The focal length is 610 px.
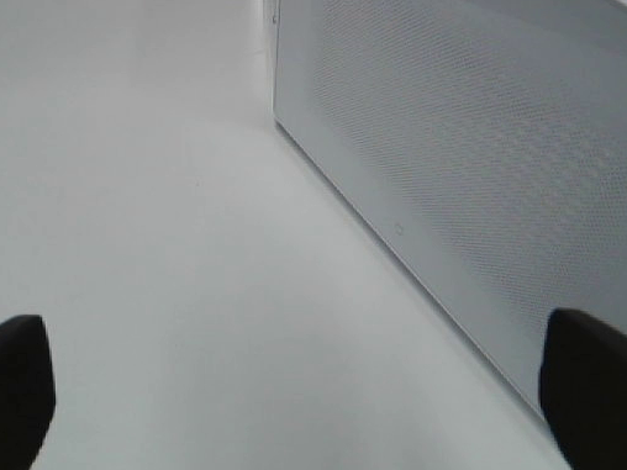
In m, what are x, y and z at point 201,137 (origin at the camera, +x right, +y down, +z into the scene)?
(-0.096, -0.084, 0.518)

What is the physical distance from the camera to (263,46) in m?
0.61

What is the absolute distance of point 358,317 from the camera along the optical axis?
0.42 metres

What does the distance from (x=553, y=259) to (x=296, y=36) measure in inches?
9.71

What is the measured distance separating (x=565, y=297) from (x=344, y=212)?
0.633ft

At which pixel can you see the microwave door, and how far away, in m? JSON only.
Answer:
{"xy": [500, 175], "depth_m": 0.328}

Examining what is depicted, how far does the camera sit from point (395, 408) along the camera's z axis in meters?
0.38

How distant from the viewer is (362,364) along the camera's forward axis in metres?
0.40

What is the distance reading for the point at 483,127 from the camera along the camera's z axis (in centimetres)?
32.5

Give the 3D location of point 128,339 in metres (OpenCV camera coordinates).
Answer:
(-0.119, 0.067, 0.396)

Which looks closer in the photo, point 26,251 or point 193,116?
point 26,251

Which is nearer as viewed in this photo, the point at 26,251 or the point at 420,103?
the point at 420,103

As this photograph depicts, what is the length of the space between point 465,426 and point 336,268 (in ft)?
0.44

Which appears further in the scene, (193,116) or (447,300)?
(193,116)

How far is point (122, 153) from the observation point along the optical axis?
0.50 m

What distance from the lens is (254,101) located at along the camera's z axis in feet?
1.81

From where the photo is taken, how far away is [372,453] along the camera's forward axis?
1.193 ft

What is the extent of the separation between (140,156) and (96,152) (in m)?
0.04
